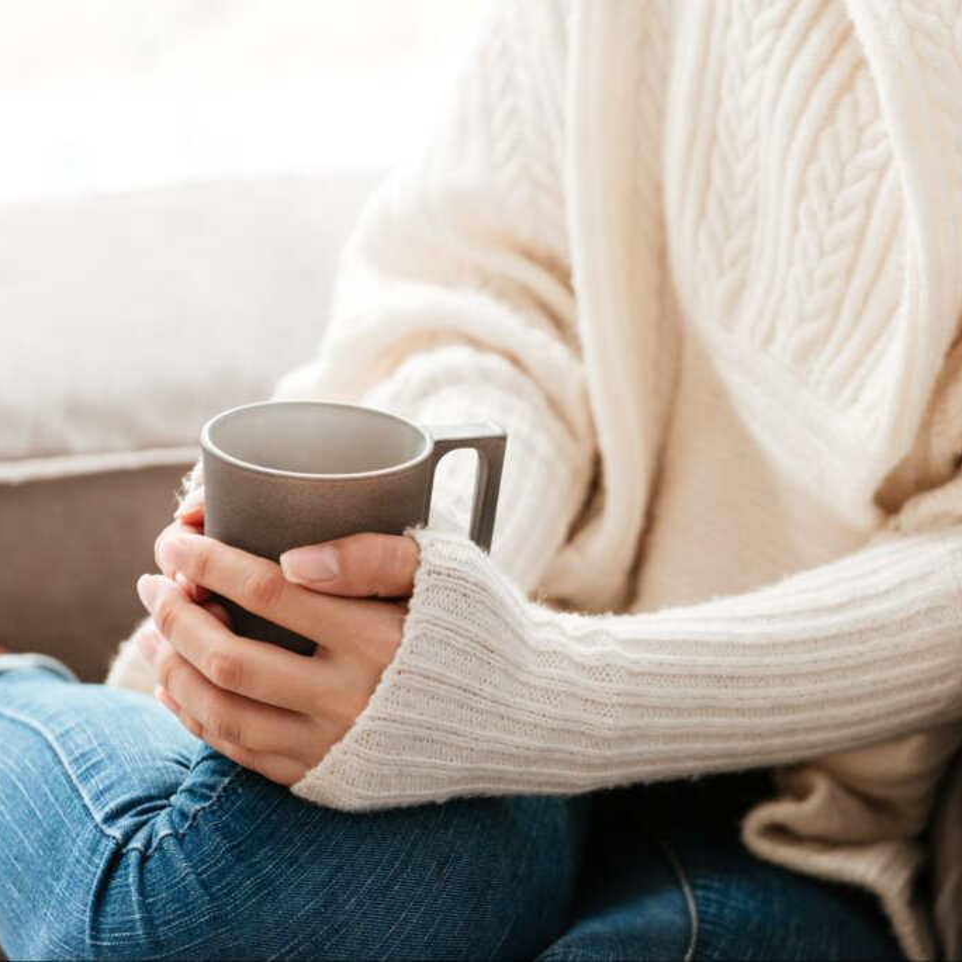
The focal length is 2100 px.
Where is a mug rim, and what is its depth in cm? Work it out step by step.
Position in the image: (311, 476)
Opposite edges: (199, 438), (432, 443)
Size in pixels = √((432 - 199)² + (443 - 438)²) = 233 px
Actual size ≈ 8.4 cm
Distance from the camera = focal length · actual size / size in pixels = 2100 · 8.4 / 233 = 75.7 cm
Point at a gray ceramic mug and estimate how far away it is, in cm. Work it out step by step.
Position in the image: (328, 483)
Opposite edges: (204, 505), (501, 452)
Size in pixels = √((501 - 204)² + (505 - 452)²) = 302 px
Actual size ≈ 11.1 cm
Distance from the camera = focal length · actual size / size in pixels = 2100 · 11.1 / 302 = 77.2 cm
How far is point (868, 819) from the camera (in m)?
1.02
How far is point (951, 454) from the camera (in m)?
0.95
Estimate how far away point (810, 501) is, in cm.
101.0
